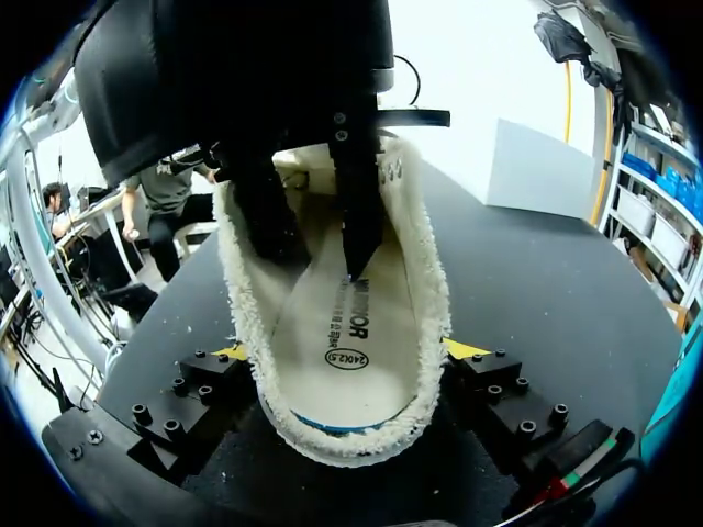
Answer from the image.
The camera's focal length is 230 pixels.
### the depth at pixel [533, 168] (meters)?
0.273 m

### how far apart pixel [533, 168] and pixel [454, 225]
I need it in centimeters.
20.8 cm

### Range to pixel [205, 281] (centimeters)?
17.3 cm

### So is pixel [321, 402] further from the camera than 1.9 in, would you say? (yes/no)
Yes

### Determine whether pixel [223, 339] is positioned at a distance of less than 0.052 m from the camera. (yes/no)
No

